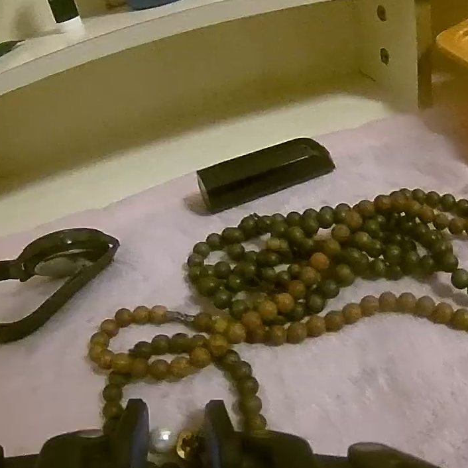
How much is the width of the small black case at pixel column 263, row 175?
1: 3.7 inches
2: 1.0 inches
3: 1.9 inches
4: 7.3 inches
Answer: 2
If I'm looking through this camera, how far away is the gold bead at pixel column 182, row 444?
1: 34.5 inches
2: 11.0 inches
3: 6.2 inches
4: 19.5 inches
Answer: 3
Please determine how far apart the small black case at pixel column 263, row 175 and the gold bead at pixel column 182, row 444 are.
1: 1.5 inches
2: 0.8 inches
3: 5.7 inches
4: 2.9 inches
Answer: 3
